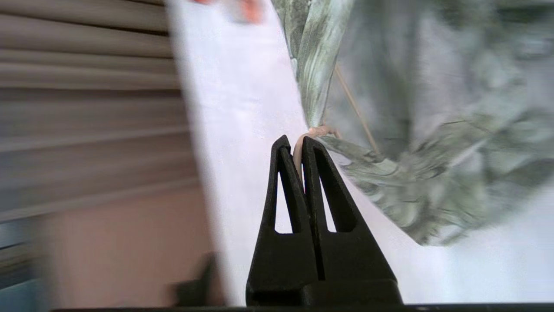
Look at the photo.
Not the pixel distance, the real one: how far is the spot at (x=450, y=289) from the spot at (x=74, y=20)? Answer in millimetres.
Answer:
1574 mm
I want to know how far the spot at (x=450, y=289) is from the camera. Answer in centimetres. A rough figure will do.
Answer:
34 cm
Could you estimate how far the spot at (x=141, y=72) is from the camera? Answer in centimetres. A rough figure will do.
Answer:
135 cm
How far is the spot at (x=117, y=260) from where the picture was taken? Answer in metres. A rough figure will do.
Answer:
1.22 m
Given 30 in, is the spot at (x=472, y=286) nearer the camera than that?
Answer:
yes
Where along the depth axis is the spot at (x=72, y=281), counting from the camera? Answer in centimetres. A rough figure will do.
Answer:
112 cm
